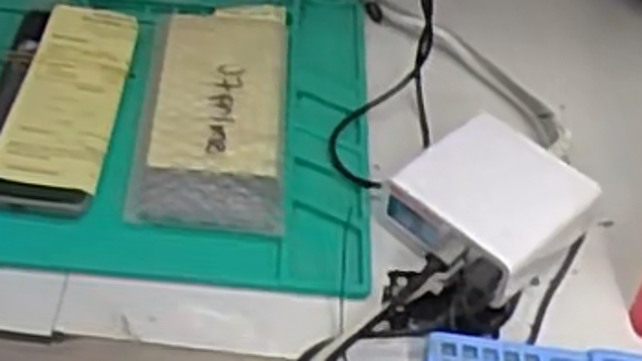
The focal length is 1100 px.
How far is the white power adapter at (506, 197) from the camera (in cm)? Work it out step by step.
Edges: (420, 153), (563, 254)
Real size ≈ 9.8 cm
Size in the image = √((563 − 420)² + (254 − 153)²) = 175 px
Distance from the camera = focal length × real size ÷ size in the image = 1100 × 9.8 ÷ 175 = 61.6 cm
